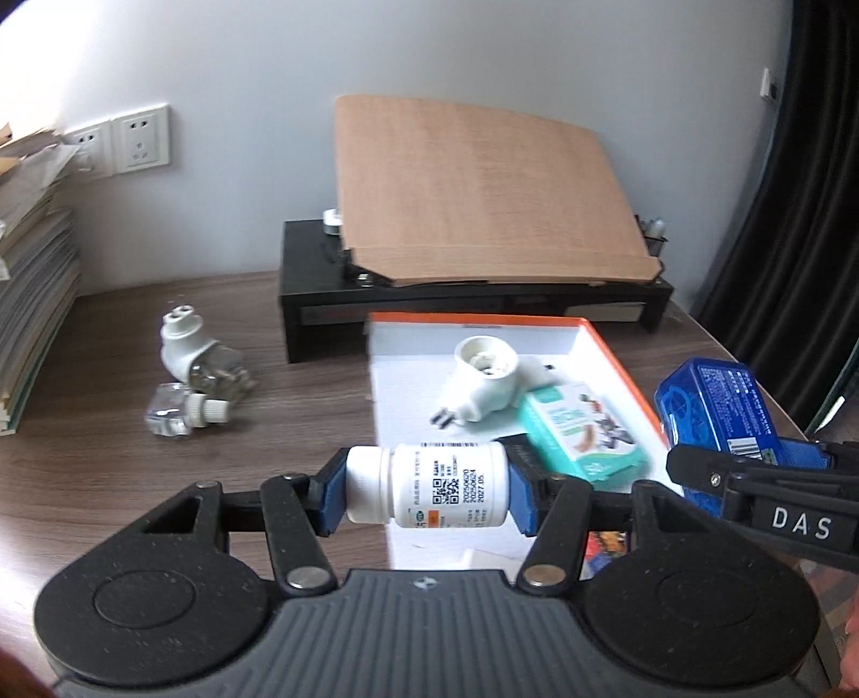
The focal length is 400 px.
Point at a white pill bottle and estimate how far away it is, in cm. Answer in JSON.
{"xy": [430, 492], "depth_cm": 12.2}
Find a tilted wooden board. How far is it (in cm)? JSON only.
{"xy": [478, 194], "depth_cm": 41.1}
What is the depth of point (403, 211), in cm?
38.0
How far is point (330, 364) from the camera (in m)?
0.39
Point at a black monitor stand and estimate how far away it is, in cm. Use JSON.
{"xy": [430, 306], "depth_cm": 39.4}
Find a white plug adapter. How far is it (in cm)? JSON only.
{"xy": [486, 384], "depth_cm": 31.2}
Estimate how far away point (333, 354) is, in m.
0.40
